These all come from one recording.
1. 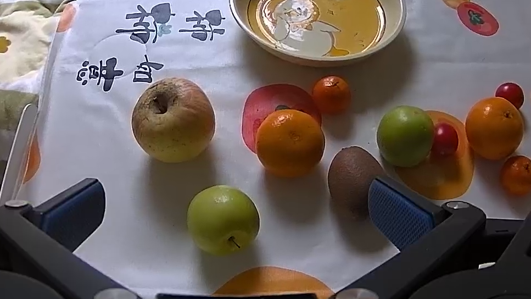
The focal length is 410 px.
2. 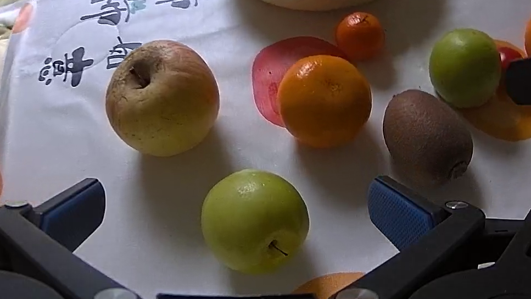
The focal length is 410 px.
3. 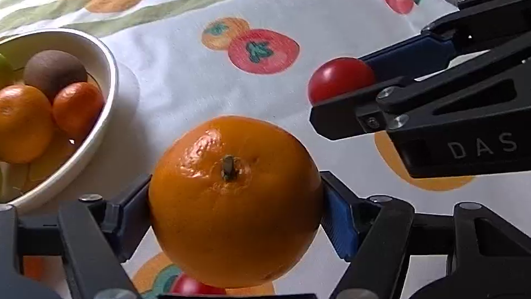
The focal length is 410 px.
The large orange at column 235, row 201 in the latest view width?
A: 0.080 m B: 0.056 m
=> B
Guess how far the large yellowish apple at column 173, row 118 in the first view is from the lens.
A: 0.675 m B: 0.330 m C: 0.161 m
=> B
